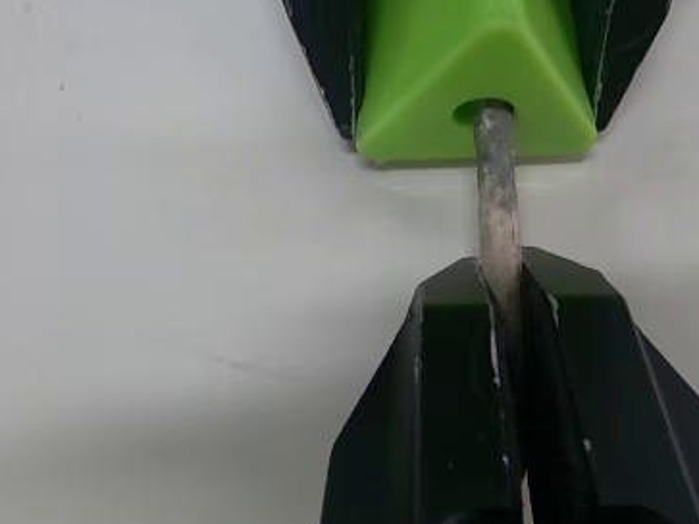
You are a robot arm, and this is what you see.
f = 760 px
nearer item, point (x=622, y=307) vs point (x=54, y=124)	point (x=622, y=307)
est. distance point (x=449, y=66) to point (x=432, y=266)	2.8 cm
range to point (x=432, y=266)	10.2 cm
point (x=449, y=66) camera depth	8.8 cm
point (x=262, y=322) distance from lens	10.2 cm
sensor-to-point (x=501, y=130) distance	9.4 cm
viewer distance to point (x=364, y=284)	10.2 cm
